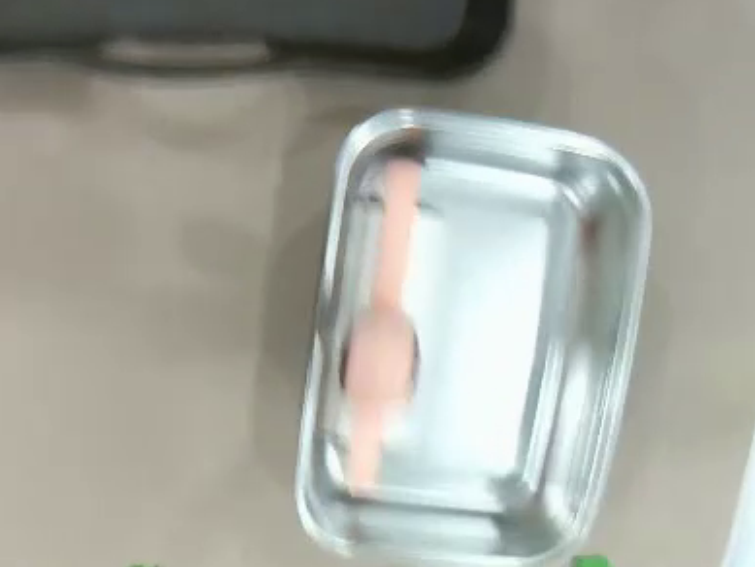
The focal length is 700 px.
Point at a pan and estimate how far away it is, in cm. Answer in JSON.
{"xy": [515, 296], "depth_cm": 32.8}
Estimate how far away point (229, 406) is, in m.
0.34
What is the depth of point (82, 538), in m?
0.35
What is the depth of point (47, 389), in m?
0.33
